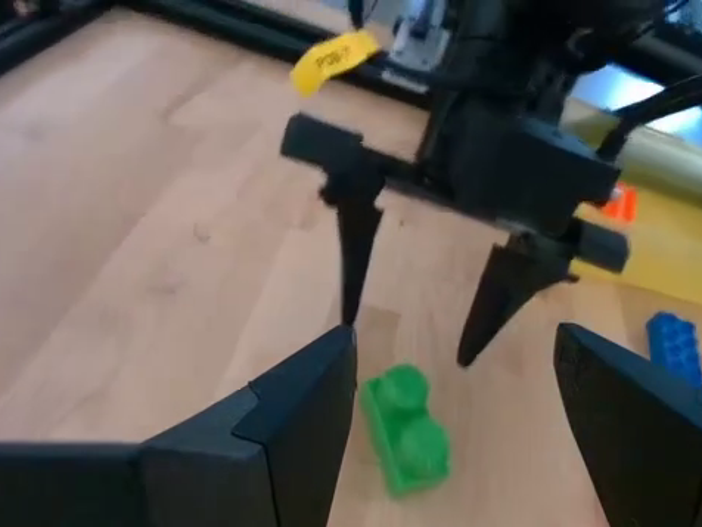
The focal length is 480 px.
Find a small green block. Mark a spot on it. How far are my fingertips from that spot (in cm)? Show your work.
Where the fingertips would meet: pixel (453, 353), depth ≈ 11.0 cm
Small green block: pixel (410, 437), depth ≈ 24.5 cm
Forward = object depth − fingertip depth = 24.5 − 11.0 = 13.5 cm
Right of the fingertips ≈ -1.0 cm
Down from the fingertips ≈ 6.7 cm
Total distance = √(forward² + right² + down²) = √(13.5² + (-1.0)² + 6.7²) = 15.1 cm
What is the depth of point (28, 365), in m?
0.242
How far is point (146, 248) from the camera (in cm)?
30.7
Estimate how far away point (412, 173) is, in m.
0.231
